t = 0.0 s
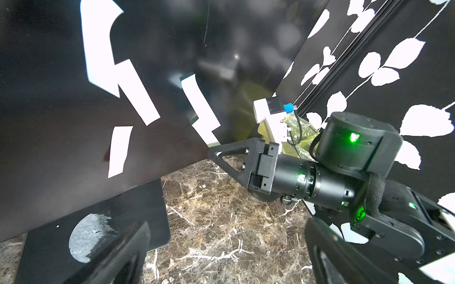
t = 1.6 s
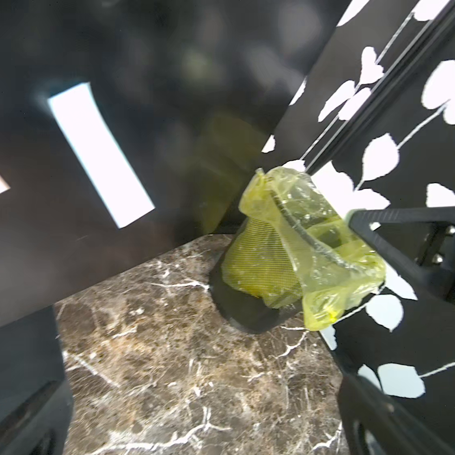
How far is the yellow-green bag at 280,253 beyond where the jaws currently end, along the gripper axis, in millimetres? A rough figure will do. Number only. 346
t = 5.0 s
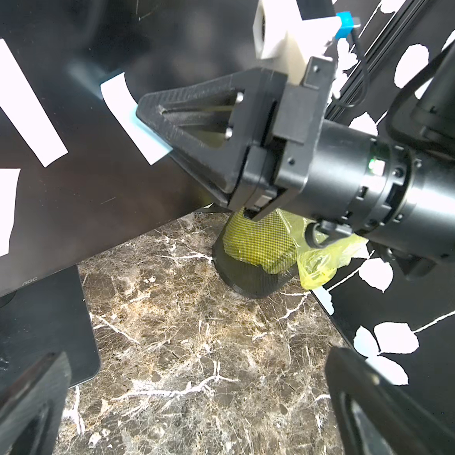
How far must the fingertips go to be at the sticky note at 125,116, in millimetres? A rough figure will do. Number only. 161
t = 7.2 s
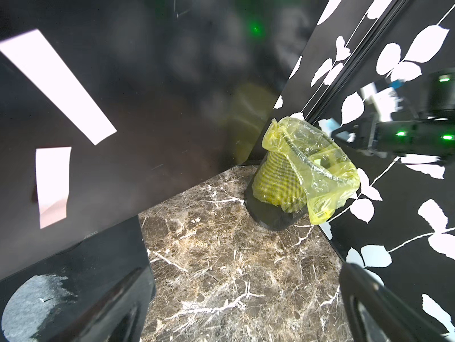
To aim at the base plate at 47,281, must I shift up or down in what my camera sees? down
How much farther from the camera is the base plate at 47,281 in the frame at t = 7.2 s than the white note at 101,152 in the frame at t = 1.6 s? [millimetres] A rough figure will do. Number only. 161
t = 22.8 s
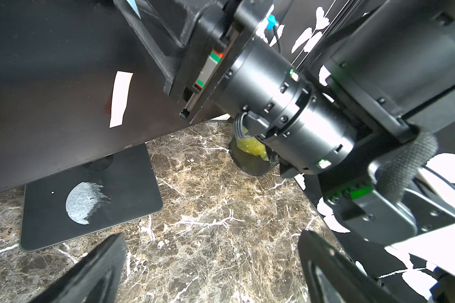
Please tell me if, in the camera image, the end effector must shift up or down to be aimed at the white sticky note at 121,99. up
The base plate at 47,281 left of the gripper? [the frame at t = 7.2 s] yes
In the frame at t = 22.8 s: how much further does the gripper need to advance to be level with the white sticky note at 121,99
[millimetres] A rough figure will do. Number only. 173
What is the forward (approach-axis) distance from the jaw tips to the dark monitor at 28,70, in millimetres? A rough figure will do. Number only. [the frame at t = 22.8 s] 106
